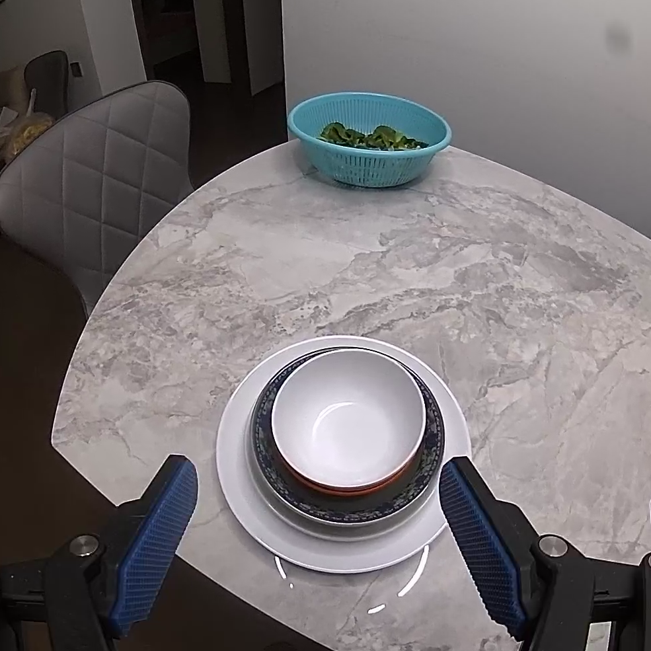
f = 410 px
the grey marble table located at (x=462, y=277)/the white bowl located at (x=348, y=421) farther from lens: grey marble table
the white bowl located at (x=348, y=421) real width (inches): 4.4
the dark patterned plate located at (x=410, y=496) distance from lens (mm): 280
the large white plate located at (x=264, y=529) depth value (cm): 30.4
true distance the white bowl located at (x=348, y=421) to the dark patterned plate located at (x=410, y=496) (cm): 7.7
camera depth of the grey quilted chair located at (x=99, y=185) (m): 0.651
